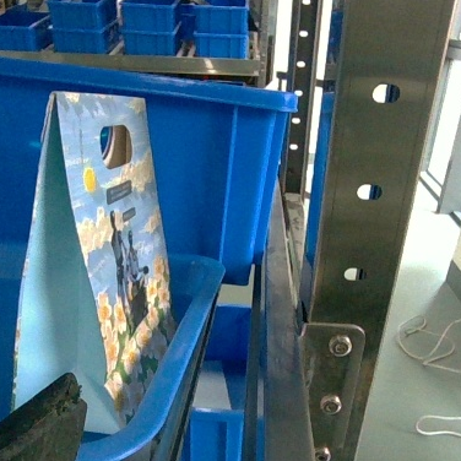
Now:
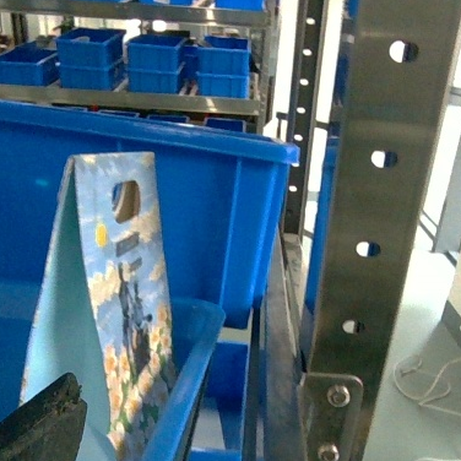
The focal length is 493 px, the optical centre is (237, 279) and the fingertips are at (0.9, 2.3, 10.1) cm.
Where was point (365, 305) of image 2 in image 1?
[367, 251]
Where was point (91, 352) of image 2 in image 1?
[84, 300]
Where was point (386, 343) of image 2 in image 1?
[389, 292]
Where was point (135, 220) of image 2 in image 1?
[127, 167]
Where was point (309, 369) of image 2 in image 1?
[310, 319]
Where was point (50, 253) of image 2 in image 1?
[37, 197]
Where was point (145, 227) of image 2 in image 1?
[138, 176]
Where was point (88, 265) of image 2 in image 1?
[77, 209]
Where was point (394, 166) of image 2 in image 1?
[396, 102]
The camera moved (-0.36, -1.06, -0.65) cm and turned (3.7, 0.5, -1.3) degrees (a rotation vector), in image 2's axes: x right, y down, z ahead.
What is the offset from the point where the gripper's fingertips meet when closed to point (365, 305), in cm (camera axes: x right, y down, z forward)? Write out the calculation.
Match in image 1: (367, 251)
Lens distortion: small
Corrected for the turn = (367, 251) rotated by (-3.7, -0.5, 1.3) degrees = (362, 286)
Shift in y = 286 - 305 = -19 px
Pixels from centre = 286 - 279 = 7 px
Depth = (focal length * move down - pixels from centre * move ahead) / shift = (493 * (-1.06) - 7 * (-0.65)) / (-19) = (-522.58 - (-4.55)) / (-19) = -518.03 / (-19) = 27.3 cm
Right of the camera = (x - centre x) * depth / focal length = (365 - 237) * 27.3 / 493 = 7.1 cm
Down from the camera = (y - centre y) * depth / focal length = (305 - 279) * 27.3 / 493 = 1.4 cm
Offset = (right, down, depth) - fingertips = (7.1, 1.4, 27.3) - (0.9, 2.3, 10.1) = (6.2, -0.9, 17.2) cm
If I closed now, would that point be between the fingertips? no
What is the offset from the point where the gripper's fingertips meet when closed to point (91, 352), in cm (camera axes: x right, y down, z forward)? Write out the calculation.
Match in image 1: (84, 300)
Lens distortion: small
Corrected for the turn = (84, 300) rotated by (-3.7, -0.5, 1.3) degrees = (78, 329)
Shift in y = 329 - 352 = -23 px
Pixels from centre = 329 - 279 = 50 px
Depth = (focal length * move down - pixels from centre * move ahead) / shift = (493 * (-1.06) - 50 * (-0.65)) / (-23) = (-522.58 - (-32.5)) / (-23) = -490.08 / (-23) = 21.3 cm
Right of the camera = (x - centre x) * depth / focal length = (91 - 237) * 21.3 / 493 = -6.3 cm
Down from the camera = (y - centre y) * depth / focal length = (352 - 279) * 21.3 / 493 = 3.2 cm
Offset = (right, down, depth) - fingertips = (-6.3, 3.2, 21.3) - (0.9, 2.3, 10.1) = (-7.2, 0.9, 11.2) cm
If I closed now, would that point be between the fingertips? no
